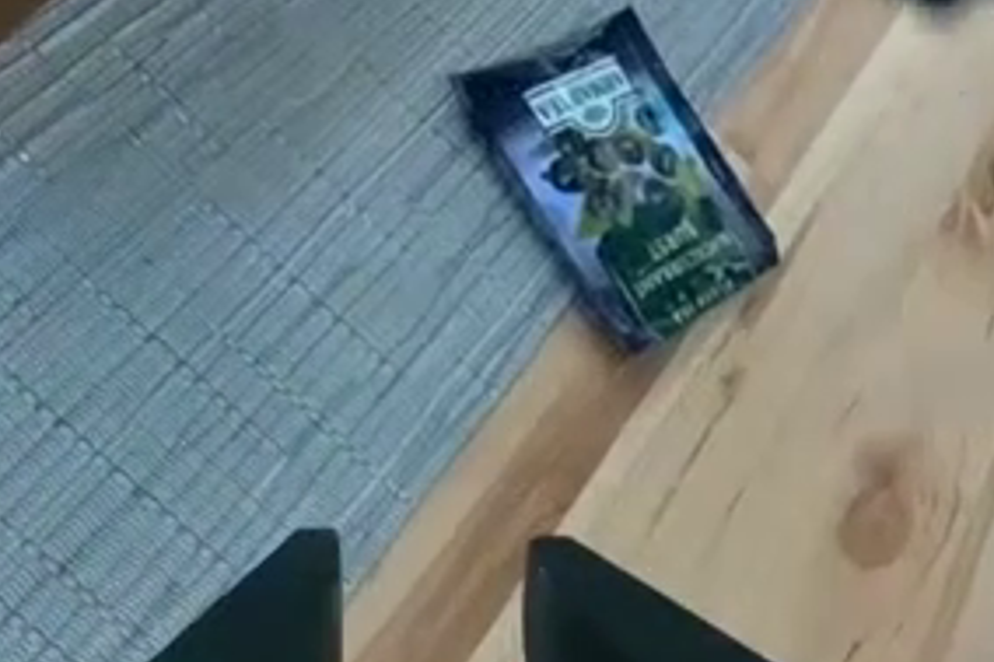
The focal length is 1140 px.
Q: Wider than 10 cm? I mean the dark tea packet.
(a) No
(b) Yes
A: a
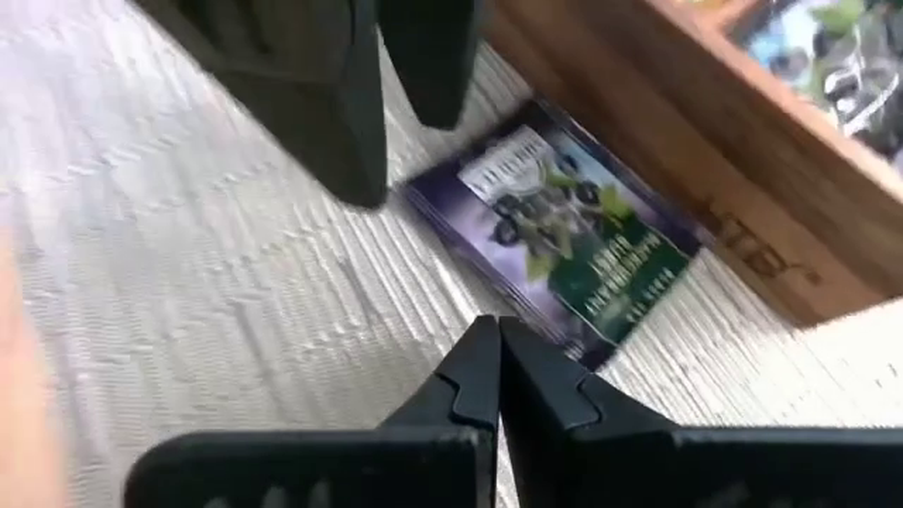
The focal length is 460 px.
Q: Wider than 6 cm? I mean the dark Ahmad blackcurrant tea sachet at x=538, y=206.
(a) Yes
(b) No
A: a
